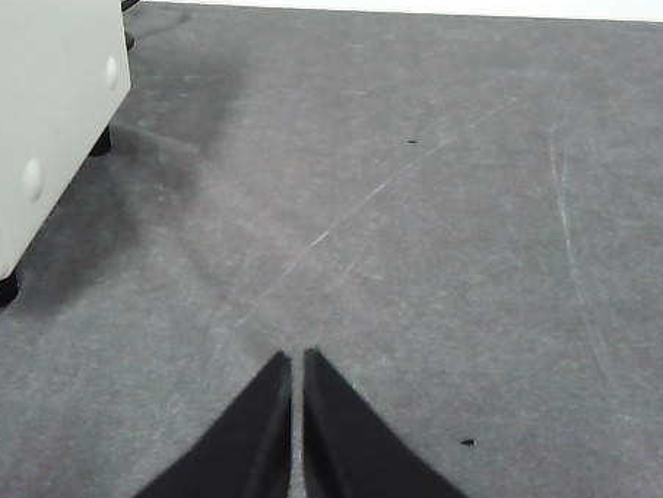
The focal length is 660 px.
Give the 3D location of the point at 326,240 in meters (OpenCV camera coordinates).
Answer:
(-0.003, -0.005, 0.350)

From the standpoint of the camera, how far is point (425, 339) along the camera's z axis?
0.30 m

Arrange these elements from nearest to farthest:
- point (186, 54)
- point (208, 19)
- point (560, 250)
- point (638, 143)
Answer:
point (560, 250)
point (638, 143)
point (186, 54)
point (208, 19)

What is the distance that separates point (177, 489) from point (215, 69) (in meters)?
0.49

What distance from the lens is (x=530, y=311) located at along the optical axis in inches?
12.40

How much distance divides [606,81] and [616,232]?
23.0 centimetres

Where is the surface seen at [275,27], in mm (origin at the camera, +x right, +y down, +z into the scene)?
(-53, -212, 617)

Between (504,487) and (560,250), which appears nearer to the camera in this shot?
(504,487)

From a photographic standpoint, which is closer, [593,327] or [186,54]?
[593,327]

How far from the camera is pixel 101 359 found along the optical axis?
0.27m

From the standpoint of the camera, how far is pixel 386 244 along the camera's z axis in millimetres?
349

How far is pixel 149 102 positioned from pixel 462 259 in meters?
0.26

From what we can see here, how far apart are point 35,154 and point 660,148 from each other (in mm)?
394

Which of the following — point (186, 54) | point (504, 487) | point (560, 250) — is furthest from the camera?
point (186, 54)

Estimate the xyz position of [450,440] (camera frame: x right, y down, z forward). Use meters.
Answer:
(0.044, 0.071, 0.254)

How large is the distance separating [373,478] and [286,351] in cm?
20.7

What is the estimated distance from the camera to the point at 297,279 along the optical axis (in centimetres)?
32.2

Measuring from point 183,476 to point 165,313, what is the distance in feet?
0.74

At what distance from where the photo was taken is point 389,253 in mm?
344

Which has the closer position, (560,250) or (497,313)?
(497,313)

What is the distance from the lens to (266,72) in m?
0.53

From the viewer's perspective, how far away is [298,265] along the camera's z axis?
0.33m

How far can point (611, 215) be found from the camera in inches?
15.22
